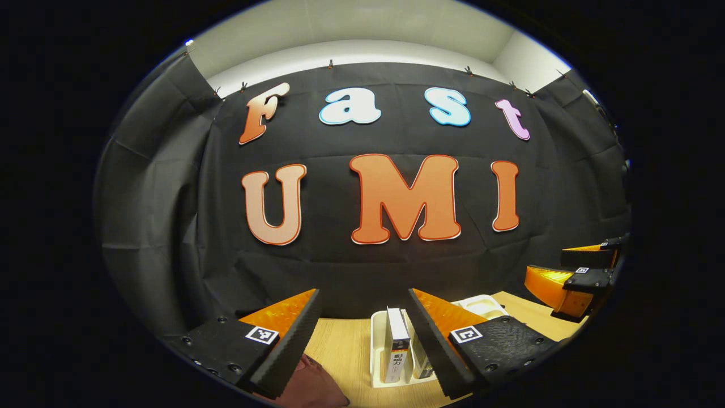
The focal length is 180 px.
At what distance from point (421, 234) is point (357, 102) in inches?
19.11

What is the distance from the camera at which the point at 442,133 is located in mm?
457

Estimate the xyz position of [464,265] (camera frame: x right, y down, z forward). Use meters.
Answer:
(0.312, 0.196, 0.457)

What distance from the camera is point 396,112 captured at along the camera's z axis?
467 millimetres

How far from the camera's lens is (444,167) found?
452mm

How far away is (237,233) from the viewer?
0.504 metres

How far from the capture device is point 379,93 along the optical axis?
0.474 m

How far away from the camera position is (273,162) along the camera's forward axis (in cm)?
49.7

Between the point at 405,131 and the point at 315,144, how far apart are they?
10.27 inches

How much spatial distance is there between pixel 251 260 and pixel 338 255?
0.304 metres

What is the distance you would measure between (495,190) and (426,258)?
33.2 centimetres

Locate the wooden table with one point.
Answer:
(345, 345)

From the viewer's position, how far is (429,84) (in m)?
0.468

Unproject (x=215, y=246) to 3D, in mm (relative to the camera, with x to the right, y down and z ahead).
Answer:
(-534, 159, 496)

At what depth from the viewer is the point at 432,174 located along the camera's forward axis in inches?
17.80

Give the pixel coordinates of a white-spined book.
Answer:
(396, 343)
